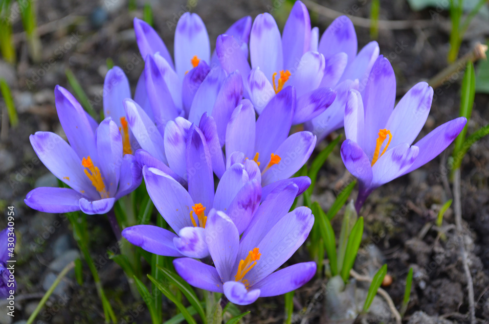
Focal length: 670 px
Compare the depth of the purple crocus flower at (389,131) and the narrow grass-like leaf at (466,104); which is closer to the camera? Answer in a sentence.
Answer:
The purple crocus flower is closer to the camera.
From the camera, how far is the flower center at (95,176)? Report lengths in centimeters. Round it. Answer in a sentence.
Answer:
The camera is 22 cm from the flower center at (95,176).
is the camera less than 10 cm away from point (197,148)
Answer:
nope
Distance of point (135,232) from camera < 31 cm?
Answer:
yep
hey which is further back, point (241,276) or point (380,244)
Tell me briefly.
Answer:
Point (380,244), I'd say.
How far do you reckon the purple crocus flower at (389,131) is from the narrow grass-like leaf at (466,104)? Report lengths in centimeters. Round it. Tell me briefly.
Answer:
About 6 cm, straight-line.
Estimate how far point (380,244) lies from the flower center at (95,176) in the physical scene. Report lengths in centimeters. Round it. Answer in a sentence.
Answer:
That's roughly 12 cm.
